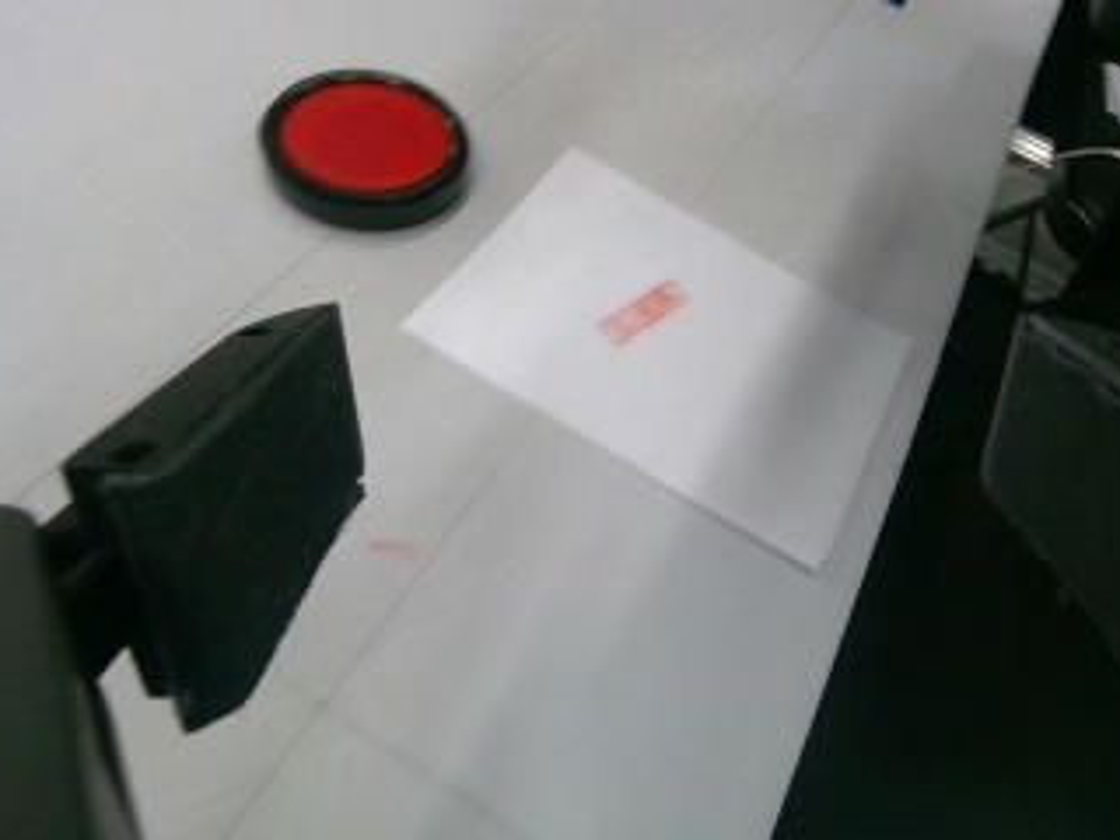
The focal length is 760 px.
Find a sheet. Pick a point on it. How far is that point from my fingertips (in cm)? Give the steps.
Where the fingertips would meet: pixel (656, 387), depth ≈ 10.8 cm
Sheet: pixel (705, 383), depth ≈ 25.1 cm
Forward = object depth − fingertip depth = 25.1 − 10.8 = 14.3 cm
Right of the fingertips ≈ 2.2 cm
Down from the fingertips ≈ -0.8 cm
Total distance = √(forward² + right² + down²) = √(14.3² + 2.2² + (-0.8)²) = 14.5 cm
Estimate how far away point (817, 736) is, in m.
0.21
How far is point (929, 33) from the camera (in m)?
0.41
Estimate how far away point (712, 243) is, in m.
0.28
